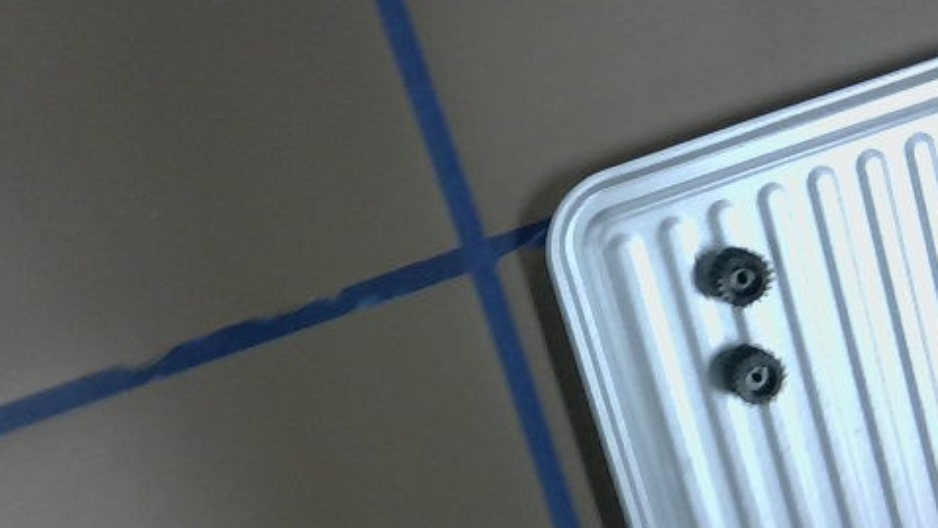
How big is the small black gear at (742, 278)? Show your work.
Real size ~ 2.6 cm
Edges: (701, 261), (766, 289)
Size in pixels = sqrt((766 - 701)**2 + (289 - 261)**2) = 71 px
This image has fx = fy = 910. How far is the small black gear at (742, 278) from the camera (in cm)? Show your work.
Depth = focal length * real size / size in pixels = 910 * 2.6 / 71 = 33.3 cm
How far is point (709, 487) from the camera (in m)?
0.348
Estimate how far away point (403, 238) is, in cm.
32.2
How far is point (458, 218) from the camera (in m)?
0.322
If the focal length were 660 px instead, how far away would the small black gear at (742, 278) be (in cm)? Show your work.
Depth = focal length * real size / size in pixels = 660 * 2.6 / 71 = 24.2 cm
